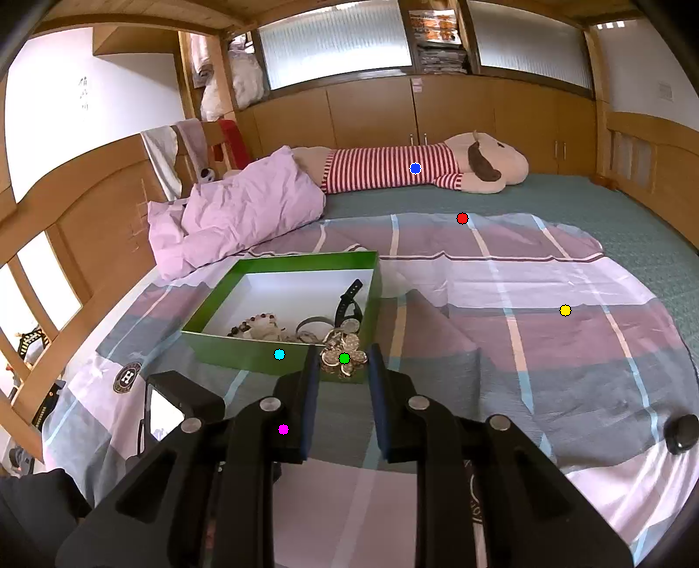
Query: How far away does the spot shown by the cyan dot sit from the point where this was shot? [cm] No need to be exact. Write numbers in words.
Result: thirty-one centimetres
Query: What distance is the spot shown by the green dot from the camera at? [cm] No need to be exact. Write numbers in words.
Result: twelve centimetres
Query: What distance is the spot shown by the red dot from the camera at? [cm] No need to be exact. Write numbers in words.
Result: sixty-four centimetres
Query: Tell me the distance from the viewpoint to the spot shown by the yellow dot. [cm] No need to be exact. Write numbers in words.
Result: thirty-three centimetres
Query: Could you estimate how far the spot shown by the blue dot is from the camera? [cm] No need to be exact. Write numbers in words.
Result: ninety-two centimetres
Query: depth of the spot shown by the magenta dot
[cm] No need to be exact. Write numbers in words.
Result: seven centimetres
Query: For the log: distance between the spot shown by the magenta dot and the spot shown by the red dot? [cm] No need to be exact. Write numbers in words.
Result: sixty-eight centimetres
